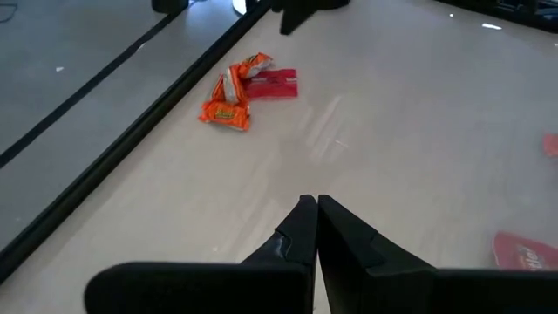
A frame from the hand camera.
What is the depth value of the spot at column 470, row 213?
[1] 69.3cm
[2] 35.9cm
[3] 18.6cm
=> [2]
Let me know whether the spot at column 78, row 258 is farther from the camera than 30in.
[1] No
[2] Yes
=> [1]
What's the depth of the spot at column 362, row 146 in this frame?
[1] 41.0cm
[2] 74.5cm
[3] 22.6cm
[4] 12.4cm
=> [1]
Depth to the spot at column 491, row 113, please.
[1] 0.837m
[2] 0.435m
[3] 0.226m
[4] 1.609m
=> [2]
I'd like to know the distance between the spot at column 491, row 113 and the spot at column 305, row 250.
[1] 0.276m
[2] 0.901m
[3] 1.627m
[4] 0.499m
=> [4]
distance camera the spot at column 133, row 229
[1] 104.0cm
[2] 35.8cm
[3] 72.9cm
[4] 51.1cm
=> [2]
